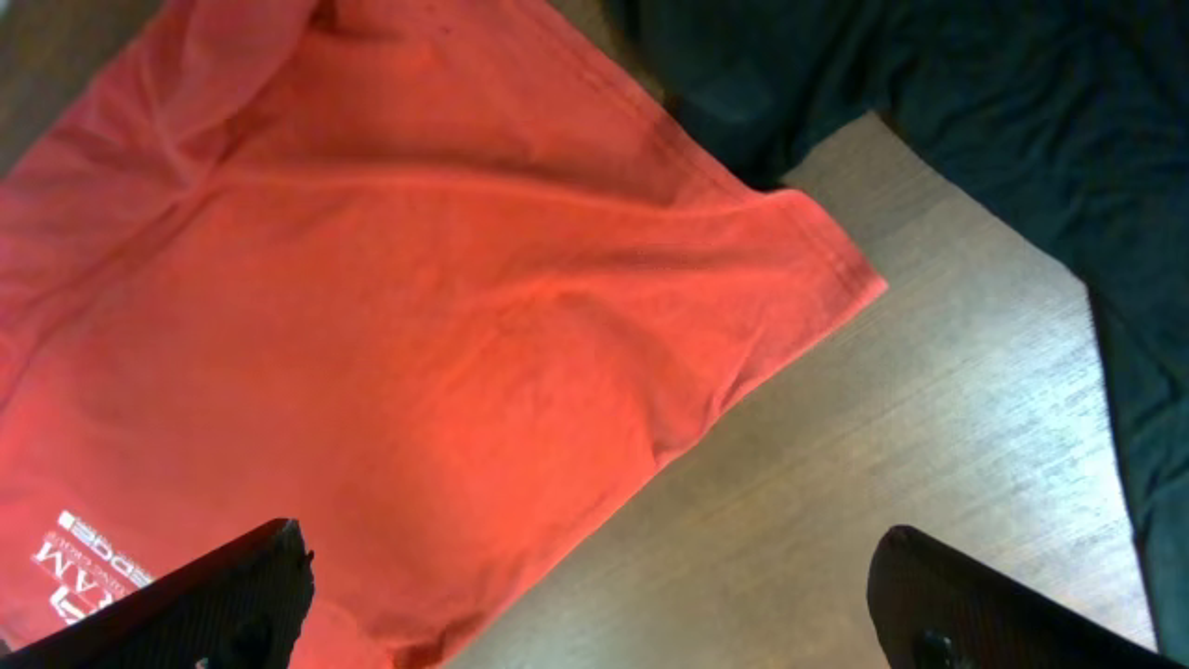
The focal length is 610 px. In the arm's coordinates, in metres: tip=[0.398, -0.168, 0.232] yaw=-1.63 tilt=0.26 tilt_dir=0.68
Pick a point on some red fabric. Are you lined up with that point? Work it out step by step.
Red fabric: at (402, 294)
Where the gripper would land: (669, 293)
Error right in the image: about -0.154 m
Error up in the image: about -0.006 m
Image right, in the arm's axes = (cos(yaw), sin(yaw)) = (cos(-1.63), sin(-1.63)) = (-0.059, -0.998)
Image up, in the arm's axes = (-sin(yaw), cos(yaw)) = (0.998, -0.059)
Move = error right * image right + error up * image up = -0.154 * (-0.059, -0.998) + (-0.006) * (0.998, -0.059) = (0.003, 0.154) m
Goal = tip + move = (0.398, -0.168) + (0.003, 0.154) = (0.401, -0.014) m
Distance to move = sqrt(0.003^2 + 0.154^2) = 0.154 m
Lined up (within 0.02 m)? 0.154 >= 0.02, so no
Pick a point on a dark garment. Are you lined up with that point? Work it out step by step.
Dark garment: at (1030, 90)
Where the gripper would land: (669, 293)
Error right in the image: about 0.157 m
Error up in the image: about 0.099 m
Image right, in the arm's axes = (cos(yaw), sin(yaw)) = (cos(-1.63), sin(-1.63)) = (-0.059, -0.998)
Image up, in the arm's axes = (-sin(yaw), cos(yaw)) = (0.998, -0.059)
Move = error right * image right + error up * image up = 0.157 * (-0.059, -0.998) + 0.099 * (0.998, -0.059) = (0.090, -0.163) m
Goal = tip + move = (0.398, -0.168) + (0.090, -0.163) = (0.488, -0.331) m
Distance to move = sqrt(0.090^2 + (-0.163)^2) = 0.186 m
Lined up (within 0.02 m)? 0.186 >= 0.02, so no
